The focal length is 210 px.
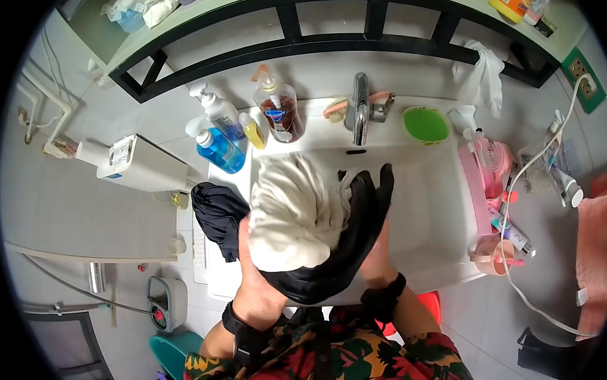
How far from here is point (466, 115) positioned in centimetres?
43.8

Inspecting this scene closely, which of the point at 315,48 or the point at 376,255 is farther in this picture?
the point at 376,255

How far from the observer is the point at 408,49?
0.201 metres

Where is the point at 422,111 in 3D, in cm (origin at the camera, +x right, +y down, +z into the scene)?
(31.3, -20.8, 45.5)

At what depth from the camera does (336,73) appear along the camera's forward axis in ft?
1.377

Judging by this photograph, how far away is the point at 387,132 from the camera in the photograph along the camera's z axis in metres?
0.473

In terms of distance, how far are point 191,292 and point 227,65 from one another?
163.8 centimetres

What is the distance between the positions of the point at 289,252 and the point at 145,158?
0.772 meters

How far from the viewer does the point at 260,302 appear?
210 millimetres

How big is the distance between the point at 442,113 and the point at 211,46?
2.023 feet

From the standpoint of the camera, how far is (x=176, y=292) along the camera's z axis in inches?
51.52

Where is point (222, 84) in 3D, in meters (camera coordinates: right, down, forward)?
(-0.193, -0.245, 0.415)

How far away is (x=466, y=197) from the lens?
0.411m

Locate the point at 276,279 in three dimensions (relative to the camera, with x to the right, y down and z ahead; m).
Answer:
(-0.027, 0.087, 0.188)

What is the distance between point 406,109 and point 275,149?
13.97 inches

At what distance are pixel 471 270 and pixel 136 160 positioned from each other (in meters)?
1.112

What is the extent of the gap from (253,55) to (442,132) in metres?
0.484

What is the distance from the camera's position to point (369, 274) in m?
0.327

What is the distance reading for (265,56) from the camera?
227 mm
